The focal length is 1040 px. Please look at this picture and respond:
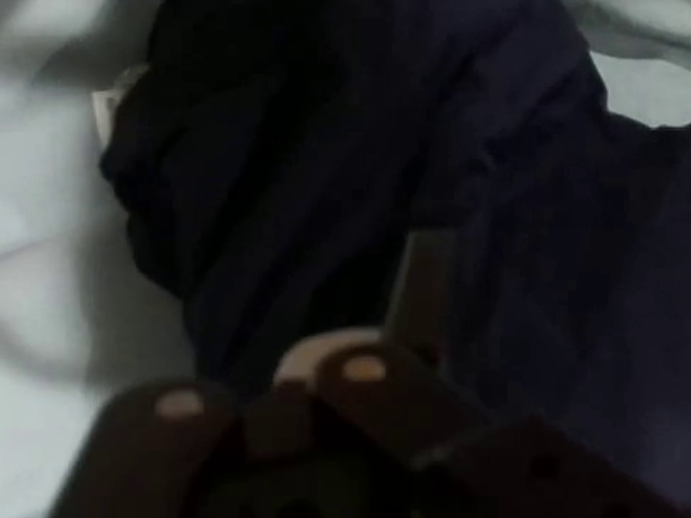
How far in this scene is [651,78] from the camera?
34.0 cm

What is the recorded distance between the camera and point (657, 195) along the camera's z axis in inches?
10.37

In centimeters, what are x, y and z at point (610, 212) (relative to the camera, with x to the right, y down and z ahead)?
(6.9, -1.2, 26.6)

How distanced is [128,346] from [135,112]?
71mm

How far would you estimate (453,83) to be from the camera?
0.941 feet

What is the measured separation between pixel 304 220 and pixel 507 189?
5.6cm

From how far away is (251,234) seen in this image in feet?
0.927

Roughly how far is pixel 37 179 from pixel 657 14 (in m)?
0.199

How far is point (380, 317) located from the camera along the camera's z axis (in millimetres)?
273

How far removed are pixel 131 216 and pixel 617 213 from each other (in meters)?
0.136

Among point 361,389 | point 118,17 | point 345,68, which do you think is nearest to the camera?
point 361,389

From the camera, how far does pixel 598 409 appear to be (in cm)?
24.7

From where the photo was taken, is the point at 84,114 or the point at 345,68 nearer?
the point at 345,68

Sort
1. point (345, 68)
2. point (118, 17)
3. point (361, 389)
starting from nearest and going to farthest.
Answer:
point (361, 389), point (345, 68), point (118, 17)

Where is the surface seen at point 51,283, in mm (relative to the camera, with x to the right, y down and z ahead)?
(-83, 6, 329)

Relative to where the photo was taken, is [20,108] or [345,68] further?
[20,108]

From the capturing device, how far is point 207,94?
0.293 meters

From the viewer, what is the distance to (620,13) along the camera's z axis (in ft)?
1.074

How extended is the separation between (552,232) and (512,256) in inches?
0.50

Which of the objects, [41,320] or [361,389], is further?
[41,320]

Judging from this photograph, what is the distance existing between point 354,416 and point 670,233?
16.9 cm

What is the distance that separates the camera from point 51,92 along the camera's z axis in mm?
329

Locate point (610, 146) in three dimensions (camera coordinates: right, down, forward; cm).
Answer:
(7.4, -3.1, 28.4)
